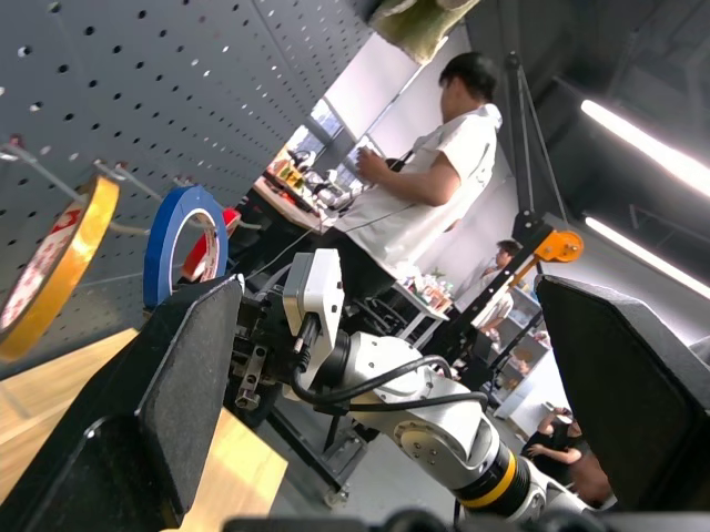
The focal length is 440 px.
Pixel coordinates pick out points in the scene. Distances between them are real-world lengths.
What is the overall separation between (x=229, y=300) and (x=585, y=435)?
0.080 meters

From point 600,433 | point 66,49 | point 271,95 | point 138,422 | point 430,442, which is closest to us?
point 138,422

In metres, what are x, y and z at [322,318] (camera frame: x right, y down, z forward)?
(-0.020, 0.031, 0.266)

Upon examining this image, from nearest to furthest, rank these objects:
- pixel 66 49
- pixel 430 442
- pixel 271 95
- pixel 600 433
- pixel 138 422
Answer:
pixel 138 422
pixel 600 433
pixel 66 49
pixel 430 442
pixel 271 95

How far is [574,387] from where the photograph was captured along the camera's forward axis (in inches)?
3.59

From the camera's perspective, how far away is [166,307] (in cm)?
7.8

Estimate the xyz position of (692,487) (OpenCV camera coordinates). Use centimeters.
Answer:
(4.9, 3.2, 6.3)

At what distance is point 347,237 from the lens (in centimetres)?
127.7

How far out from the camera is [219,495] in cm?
42.5

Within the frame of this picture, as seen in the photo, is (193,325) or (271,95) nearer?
(193,325)

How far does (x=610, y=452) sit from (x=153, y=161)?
1.311 ft

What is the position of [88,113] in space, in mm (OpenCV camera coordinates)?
(-171, -99, 277)

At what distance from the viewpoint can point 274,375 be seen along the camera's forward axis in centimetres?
28.6

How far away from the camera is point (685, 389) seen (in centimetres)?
6.2

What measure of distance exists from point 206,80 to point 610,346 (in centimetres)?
38.8

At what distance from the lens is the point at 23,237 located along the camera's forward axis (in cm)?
29.4

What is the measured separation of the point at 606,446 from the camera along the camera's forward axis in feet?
0.258

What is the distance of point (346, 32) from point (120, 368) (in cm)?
64.3

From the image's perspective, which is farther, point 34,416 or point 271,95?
point 271,95

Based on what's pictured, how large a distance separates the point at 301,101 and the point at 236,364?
456mm

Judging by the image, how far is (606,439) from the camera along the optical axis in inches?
3.11

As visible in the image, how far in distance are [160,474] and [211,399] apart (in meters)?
0.020

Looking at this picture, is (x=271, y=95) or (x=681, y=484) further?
(x=271, y=95)
